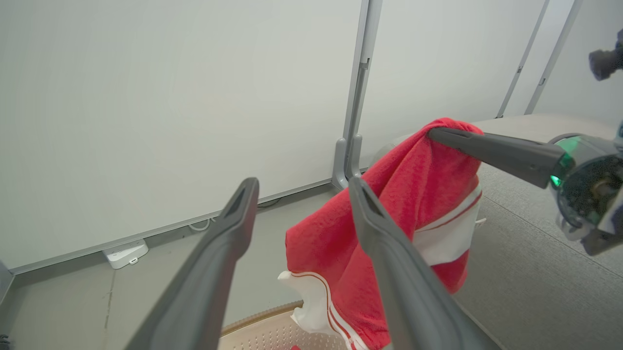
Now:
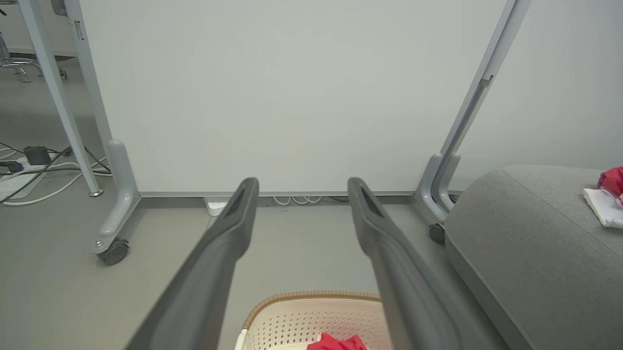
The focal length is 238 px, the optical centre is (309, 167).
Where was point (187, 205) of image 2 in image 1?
[81, 266]
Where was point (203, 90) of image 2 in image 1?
[50, 130]
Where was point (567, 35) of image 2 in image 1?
[421, 11]
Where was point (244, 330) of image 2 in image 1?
out of view
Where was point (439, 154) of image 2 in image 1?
[342, 139]
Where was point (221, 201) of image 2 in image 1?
[124, 248]
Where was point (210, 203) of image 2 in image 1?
[110, 255]
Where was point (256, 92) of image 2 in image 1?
[122, 118]
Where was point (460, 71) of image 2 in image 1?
[339, 58]
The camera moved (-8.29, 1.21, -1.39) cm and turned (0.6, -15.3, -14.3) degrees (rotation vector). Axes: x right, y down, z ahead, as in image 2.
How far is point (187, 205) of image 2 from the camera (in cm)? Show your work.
Same point in image 1: (81, 266)
Lens distortion: too large to triangulate
Estimated depth ≈ 76.8 cm
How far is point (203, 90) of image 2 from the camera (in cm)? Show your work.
Same point in image 1: (50, 130)
Lens distortion: too large to triangulate
Estimated depth ≈ 56.0 cm
